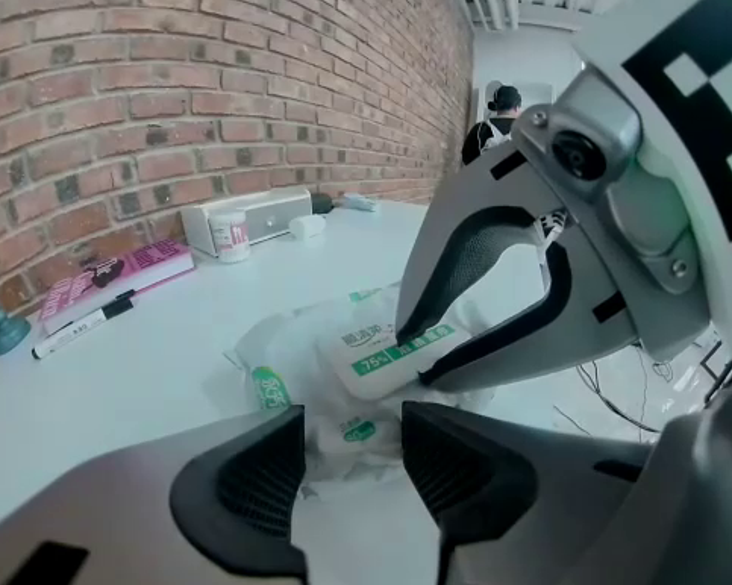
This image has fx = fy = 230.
The wet wipes pack seen at 284,355 appears at a camera distance of 0.122 m.
The wet wipes pack seen at 284,355 and pixel 159,178 are 0.461 m apart.
Between pixel 305,334 and pixel 390,122, the distance is 1.108 m.
Out of pixel 422,312 and pixel 159,178, the one further from the camera is pixel 159,178.
The depth of pixel 331,434 is 0.100 m.
The estimated depth of pixel 305,334 from the camera is 0.139 m.
